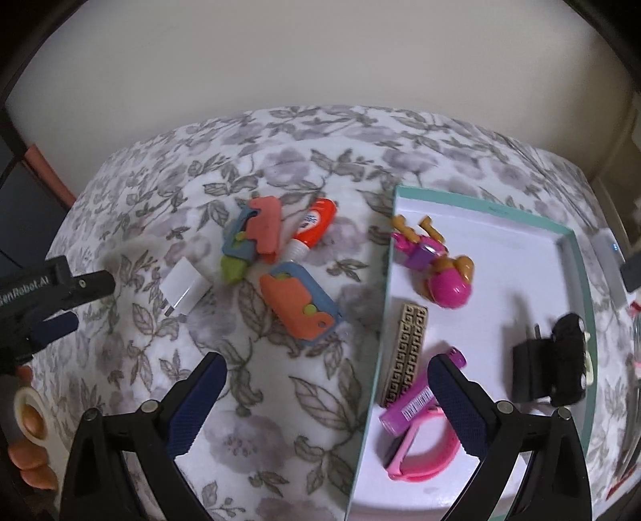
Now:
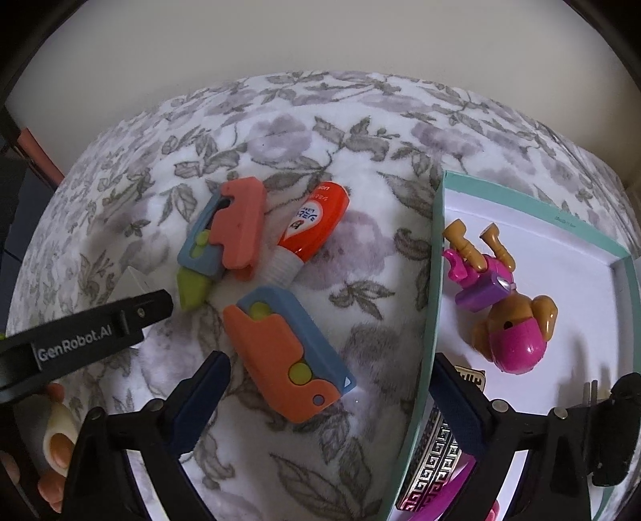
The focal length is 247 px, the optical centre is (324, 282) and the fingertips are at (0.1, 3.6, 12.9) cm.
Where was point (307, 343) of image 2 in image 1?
[314, 293]
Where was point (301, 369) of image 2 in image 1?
[310, 307]
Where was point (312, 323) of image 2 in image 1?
[316, 283]
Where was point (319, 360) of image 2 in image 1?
[322, 303]
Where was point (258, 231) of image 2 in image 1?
[278, 231]
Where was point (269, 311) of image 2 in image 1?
[289, 276]
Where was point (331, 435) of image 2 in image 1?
[331, 357]
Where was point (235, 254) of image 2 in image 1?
[265, 244]
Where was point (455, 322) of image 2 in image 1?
[409, 281]
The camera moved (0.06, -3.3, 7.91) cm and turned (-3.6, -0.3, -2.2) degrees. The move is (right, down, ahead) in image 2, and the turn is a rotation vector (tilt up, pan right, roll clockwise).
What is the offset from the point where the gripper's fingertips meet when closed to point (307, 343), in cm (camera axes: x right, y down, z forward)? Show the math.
In image 1: (314, 293)
Lens distortion: small
With the camera's turn undone = (314, 293) rotated by (3.6, 0.3, 2.2) degrees = (315, 277)
Shift in y = 277 - 343 = -66 px
Pixels from centre = 277 - 282 = -5 px
Depth = (focal length × move down - pixels from centre × move ahead) / shift = (247 × (-3.3) - (-5) × 7.91) / (-66) = (-815.1 - (-39.55)) / (-66) = -775.55 / (-66) = 11.8 cm
Right of the camera = (x - centre x) × depth / focal length = (307 - 324) × 11.8 / 247 = -0.8 cm
Down from the camera = (y - centre y) × depth / focal length = (343 - 282) × 11.8 / 247 = 2.9 cm
Offset = (right, down, depth) - fingertips = (-0.8, 2.9, 11.8) - (0.1, 3.6, 12.9) = (-0.9, -0.7, -1.1) cm
Is that point where the fingertips would close? yes
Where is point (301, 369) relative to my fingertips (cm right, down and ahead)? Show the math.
In image 1: (310, 307)
Lens distortion: small
With the camera's turn undone = (310, 307) rotated by (3.6, 0.3, 2.2) degrees = (311, 291)
Shift in y = 291 - 369 = -78 px
Pixels from centre = 291 - 282 = 9 px
Depth = (focal length × move down - pixels from centre × move ahead) / shift = (247 × (-3.3) - 9 × 7.91) / (-78) = (-815.1 - 71.19) / (-78) = -886.29 / (-78) = 11.4 cm
Right of the camera ≈ -1.2 cm
Down from the camera ≈ 4.2 cm
Offset = (right, down, depth) - fingertips = (-1.2, 4.2, 11.4) - (0.1, 3.6, 12.9) = (-1.3, 0.6, -1.5) cm
Is that point where the fingertips would close? yes
